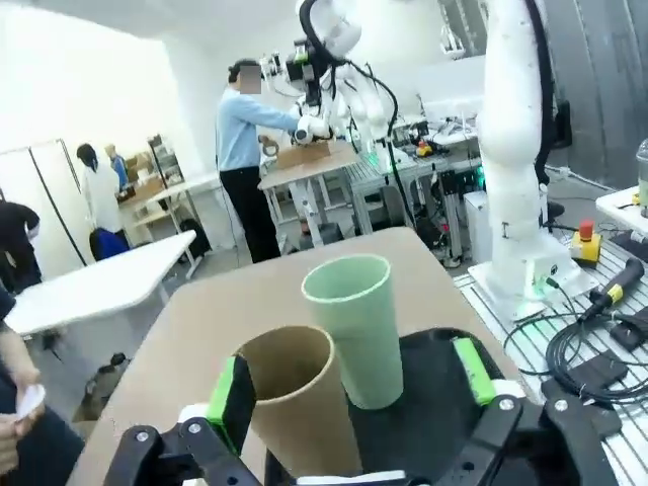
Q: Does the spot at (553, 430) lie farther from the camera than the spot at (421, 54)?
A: nope
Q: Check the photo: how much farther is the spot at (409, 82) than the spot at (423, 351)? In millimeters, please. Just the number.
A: 3989
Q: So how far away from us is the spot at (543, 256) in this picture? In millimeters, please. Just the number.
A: 653
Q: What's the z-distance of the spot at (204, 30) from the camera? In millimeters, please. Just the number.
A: 3600
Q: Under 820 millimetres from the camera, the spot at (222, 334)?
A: yep
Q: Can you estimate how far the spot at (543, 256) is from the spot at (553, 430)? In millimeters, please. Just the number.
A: 699
